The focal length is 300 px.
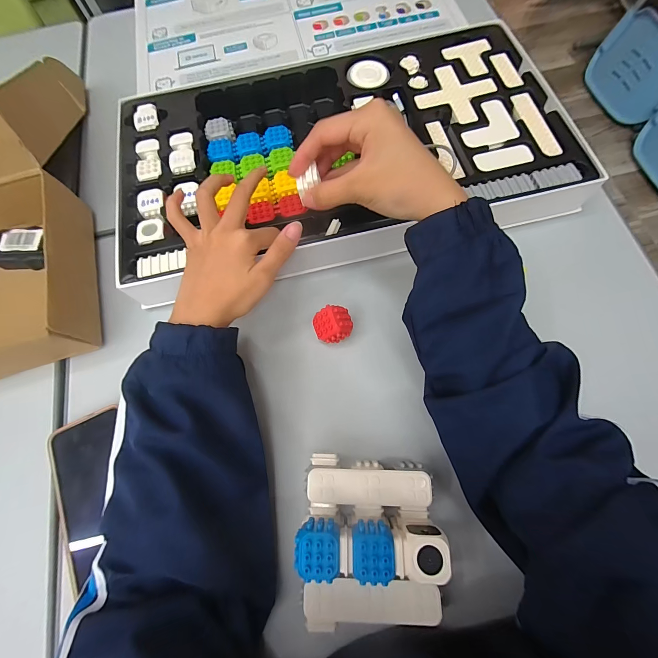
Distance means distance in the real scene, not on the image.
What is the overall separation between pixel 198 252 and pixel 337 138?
0.16 meters

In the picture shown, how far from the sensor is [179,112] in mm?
398

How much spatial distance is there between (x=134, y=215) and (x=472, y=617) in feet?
1.71

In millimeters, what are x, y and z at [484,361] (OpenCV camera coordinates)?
(117, 25, 227)

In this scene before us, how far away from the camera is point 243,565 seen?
0.811 ft

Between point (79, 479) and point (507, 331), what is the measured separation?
1.349ft

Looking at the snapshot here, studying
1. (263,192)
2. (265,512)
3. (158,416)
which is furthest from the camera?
(263,192)

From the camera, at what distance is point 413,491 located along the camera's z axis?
260 millimetres

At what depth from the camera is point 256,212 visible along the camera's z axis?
35.3 cm

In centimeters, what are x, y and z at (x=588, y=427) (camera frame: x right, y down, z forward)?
(19.1, 7.2, 22.3)

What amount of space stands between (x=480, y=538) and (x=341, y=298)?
0.27 metres

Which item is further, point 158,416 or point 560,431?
point 158,416

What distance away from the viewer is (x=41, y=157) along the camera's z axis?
0.35 metres

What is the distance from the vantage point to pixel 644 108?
1099 mm

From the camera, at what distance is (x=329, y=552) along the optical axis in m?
0.22

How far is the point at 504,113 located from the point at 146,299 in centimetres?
48.4

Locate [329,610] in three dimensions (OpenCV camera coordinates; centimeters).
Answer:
(0.1, 22.3, 23.9)

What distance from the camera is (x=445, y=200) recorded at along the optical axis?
0.21m

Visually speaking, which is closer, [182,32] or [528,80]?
[528,80]

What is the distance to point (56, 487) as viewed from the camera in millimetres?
303

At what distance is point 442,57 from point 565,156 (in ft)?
0.71

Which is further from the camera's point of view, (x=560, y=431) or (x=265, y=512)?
(x=265, y=512)

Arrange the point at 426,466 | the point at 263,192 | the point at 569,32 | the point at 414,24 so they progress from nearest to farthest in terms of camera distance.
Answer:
1. the point at 426,466
2. the point at 263,192
3. the point at 414,24
4. the point at 569,32
